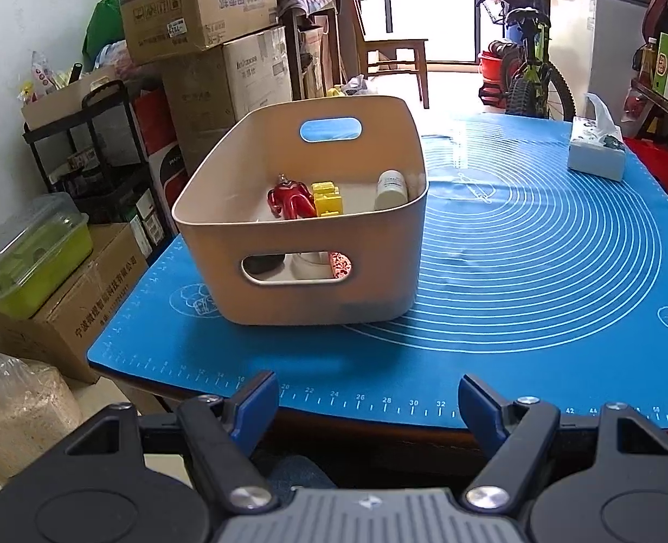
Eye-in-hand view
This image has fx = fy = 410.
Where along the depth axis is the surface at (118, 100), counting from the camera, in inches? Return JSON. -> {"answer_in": 37.8}
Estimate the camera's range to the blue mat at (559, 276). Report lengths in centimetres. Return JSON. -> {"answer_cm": 35.6}
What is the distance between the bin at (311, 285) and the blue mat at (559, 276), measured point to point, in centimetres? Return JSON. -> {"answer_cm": 24.4}
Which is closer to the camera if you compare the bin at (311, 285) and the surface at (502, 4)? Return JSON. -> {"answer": "bin at (311, 285)"}
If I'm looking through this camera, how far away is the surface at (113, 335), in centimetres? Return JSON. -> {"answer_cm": 37.0}
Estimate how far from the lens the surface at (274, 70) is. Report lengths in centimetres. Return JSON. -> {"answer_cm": 122.0}
